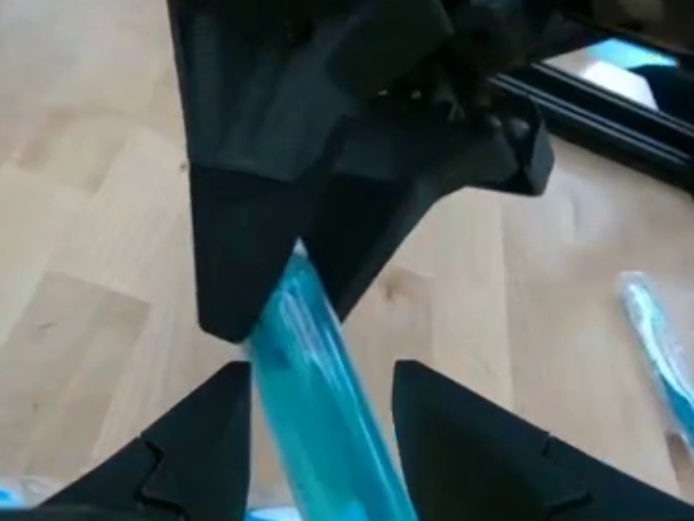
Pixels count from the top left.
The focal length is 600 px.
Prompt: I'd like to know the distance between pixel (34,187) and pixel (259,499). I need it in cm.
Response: 18 cm

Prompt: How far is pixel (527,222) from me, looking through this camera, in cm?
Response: 42 cm

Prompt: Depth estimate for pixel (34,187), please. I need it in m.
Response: 0.27 m

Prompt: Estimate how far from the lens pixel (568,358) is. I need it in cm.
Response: 35 cm

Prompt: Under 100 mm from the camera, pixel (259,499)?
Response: No

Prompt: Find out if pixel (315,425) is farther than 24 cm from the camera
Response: No

